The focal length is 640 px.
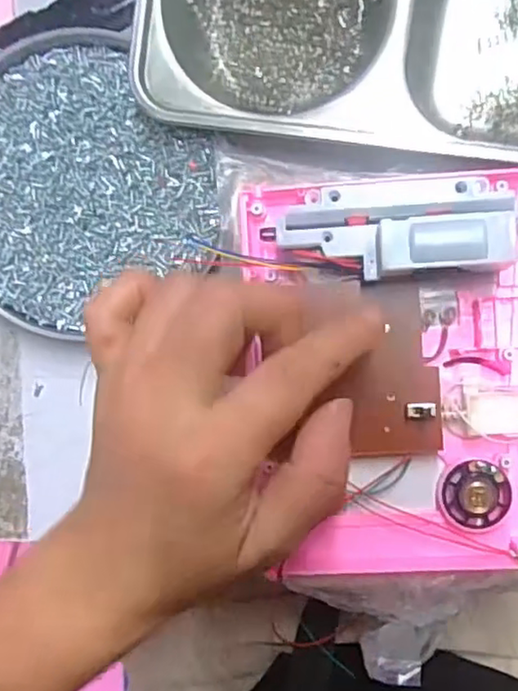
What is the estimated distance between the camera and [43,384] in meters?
0.332

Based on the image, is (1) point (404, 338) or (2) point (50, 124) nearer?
(1) point (404, 338)

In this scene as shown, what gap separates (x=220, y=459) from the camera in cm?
20.2

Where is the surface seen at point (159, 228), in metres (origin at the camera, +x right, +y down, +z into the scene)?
(-0.046, -0.055, 0.308)

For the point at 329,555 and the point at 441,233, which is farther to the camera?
the point at 329,555

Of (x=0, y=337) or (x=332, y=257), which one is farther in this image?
(x=0, y=337)

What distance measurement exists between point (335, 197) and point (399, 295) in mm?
49

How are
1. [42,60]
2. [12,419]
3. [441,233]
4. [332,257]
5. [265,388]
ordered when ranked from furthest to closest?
[12,419], [42,60], [332,257], [441,233], [265,388]

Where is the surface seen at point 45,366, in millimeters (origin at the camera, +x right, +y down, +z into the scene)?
(-106, 11, 331)

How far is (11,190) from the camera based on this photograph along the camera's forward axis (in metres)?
0.314

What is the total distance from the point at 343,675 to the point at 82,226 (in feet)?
0.859

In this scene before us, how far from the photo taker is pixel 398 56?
10.69 inches

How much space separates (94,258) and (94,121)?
0.063m

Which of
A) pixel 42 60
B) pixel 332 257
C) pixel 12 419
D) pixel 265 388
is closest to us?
pixel 265 388

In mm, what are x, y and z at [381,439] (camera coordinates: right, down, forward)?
(51, 39, 263)

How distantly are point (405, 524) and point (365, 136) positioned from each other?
168 millimetres

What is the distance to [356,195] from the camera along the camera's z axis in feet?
0.838

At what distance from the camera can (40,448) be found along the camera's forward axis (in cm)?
33.5

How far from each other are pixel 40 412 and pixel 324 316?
0.180 m

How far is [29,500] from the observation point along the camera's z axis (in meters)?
0.335

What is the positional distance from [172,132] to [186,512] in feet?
0.583

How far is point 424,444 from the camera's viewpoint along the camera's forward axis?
0.851ft

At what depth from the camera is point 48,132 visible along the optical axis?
1.027 ft
